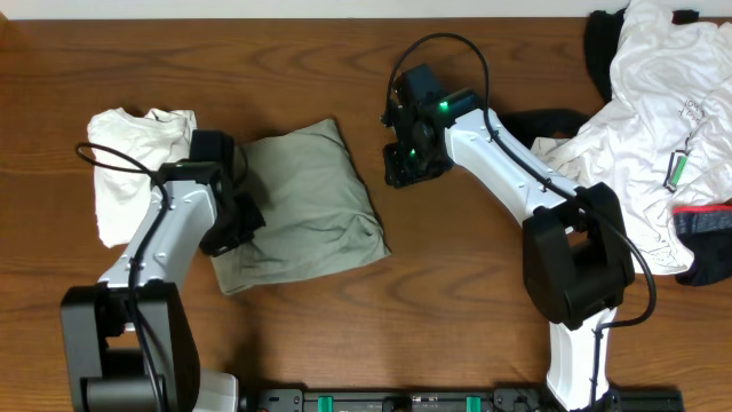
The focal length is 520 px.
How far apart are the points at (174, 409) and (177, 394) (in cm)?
1.4
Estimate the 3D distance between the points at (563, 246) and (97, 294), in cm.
41.9
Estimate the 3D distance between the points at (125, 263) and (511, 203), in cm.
39.0
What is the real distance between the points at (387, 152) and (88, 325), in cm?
49.1
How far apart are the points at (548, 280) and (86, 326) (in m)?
0.417
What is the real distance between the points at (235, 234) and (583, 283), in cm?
48.4
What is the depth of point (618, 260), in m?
0.515
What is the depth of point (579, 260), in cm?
52.6
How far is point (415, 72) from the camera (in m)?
0.717
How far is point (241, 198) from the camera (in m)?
0.803
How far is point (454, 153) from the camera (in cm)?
63.9
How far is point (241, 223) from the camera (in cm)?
77.5
